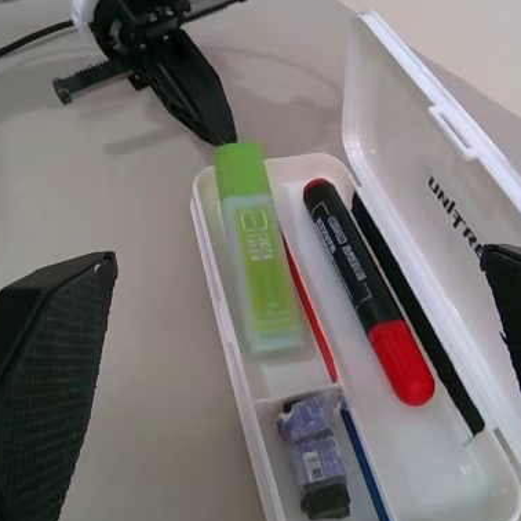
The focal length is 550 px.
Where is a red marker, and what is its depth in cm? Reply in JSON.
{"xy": [387, 331], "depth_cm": 23.3}
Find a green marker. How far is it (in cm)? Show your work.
Pixel: (262, 279)
Opposite edges: (230, 253), (281, 243)
Size in pixels = sqrt((281 - 230)^2 + (253 - 243)^2) = 52 px
True size ≈ 2.5 cm
Distance from the camera = focal length * true size / size in pixels = 550 * 2.5 / 52 = 26.4 cm
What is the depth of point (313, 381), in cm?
23.3
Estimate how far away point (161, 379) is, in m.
0.230
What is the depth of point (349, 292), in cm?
25.2
